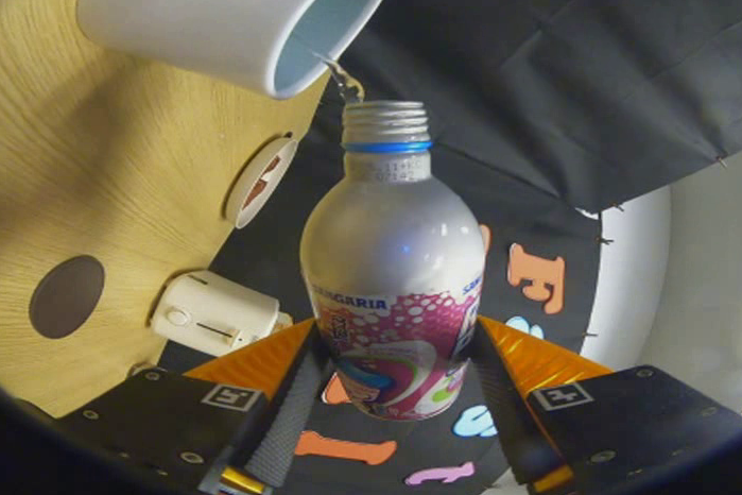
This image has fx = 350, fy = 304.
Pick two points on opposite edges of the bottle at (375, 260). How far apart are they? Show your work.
Real size ≈ 5.9 cm
Opposite edges: (300, 260), (484, 260)
Apparent size = 484 - 300 = 184 px
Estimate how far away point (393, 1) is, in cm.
67.1
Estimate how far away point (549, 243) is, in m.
1.103
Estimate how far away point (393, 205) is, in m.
0.100
